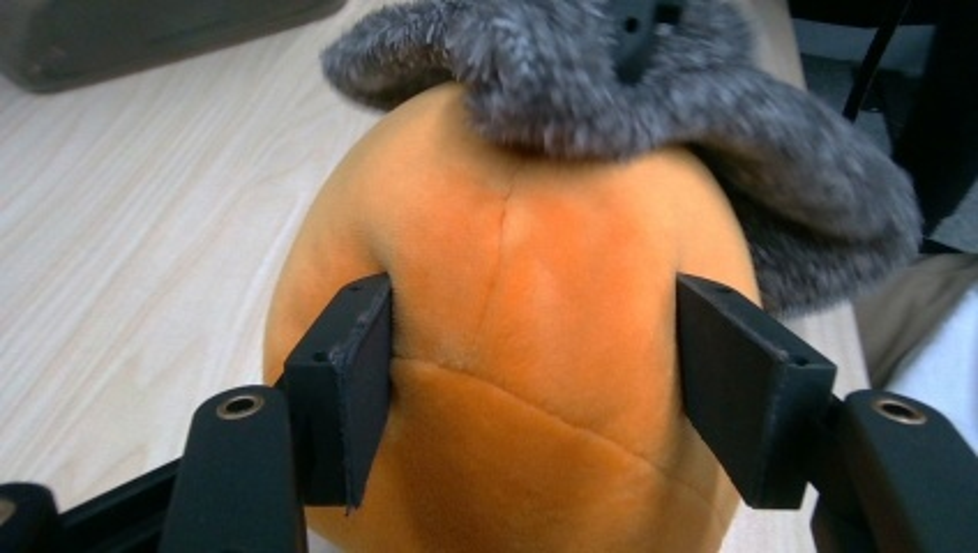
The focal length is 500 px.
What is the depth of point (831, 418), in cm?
6.3
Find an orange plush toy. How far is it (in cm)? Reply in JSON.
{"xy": [580, 173], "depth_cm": 8.9}
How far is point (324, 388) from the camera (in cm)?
6.5
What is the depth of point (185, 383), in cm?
18.0
